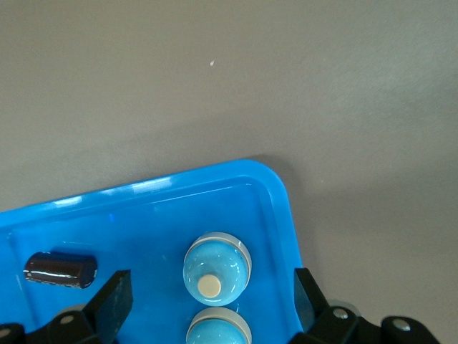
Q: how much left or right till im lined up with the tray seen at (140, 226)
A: About 78 mm to the left, I think.
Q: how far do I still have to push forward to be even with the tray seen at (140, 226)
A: 115 mm in the pointing direction.
